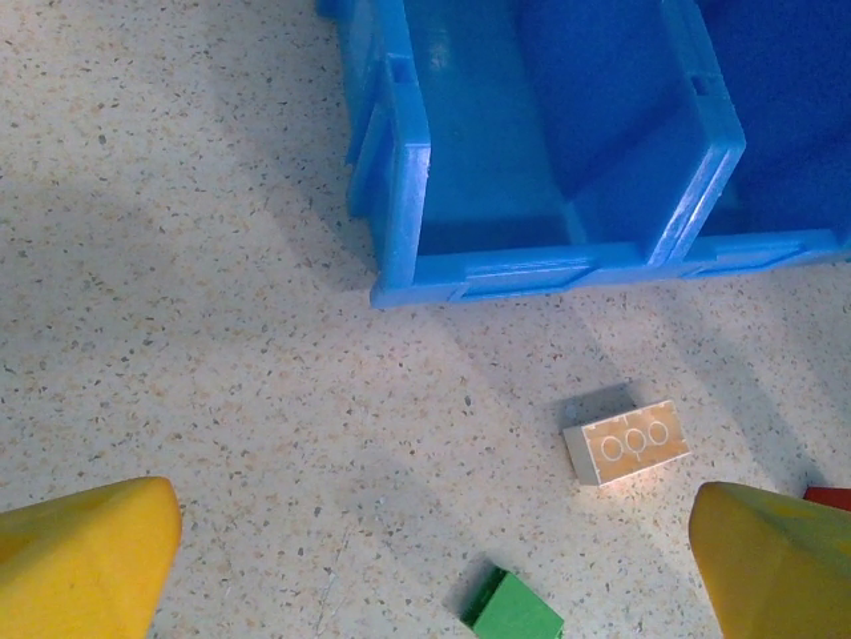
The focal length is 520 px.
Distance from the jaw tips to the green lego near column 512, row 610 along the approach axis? about 3.5 inches
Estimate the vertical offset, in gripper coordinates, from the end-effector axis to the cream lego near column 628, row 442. down by 4.5 inches
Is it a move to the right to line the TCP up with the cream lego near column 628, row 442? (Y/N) Y
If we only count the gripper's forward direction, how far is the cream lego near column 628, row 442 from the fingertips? about 6.0 inches
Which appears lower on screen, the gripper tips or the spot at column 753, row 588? the spot at column 753, row 588
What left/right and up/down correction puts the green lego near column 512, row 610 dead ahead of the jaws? right by 1.5 inches, down by 6.4 inches
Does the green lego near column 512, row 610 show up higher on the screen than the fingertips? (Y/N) N
